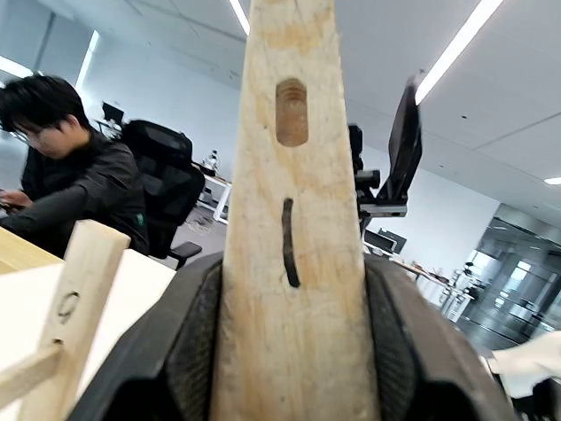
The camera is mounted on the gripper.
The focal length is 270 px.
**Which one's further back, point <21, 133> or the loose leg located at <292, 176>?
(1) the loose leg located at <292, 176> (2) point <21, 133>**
(2)

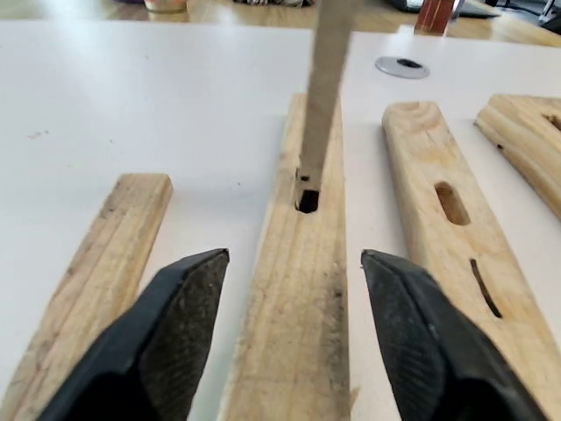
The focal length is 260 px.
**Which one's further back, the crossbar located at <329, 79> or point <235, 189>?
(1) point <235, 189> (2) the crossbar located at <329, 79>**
(1)

